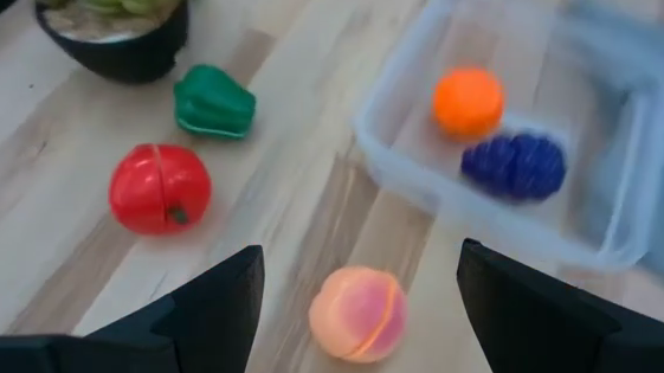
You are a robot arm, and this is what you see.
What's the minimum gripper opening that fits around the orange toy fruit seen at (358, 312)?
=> 2 in
